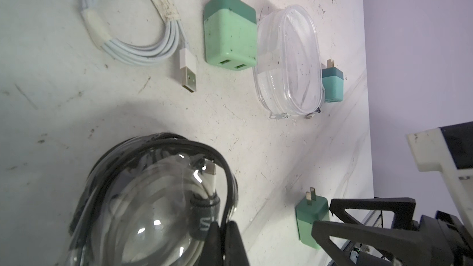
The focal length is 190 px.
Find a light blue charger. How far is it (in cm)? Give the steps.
Location: (332, 85)
Edges: (332, 60), (334, 102)
Span in the image = √((334 - 332)² + (102 - 60)²) = 42 px
True span ≈ 6.8 cm
Depth = focal length × true span / span in the image = 190 × 6.8 / 42 = 30.8 cm
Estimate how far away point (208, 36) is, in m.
0.15
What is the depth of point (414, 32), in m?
0.52
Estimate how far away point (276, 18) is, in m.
0.18
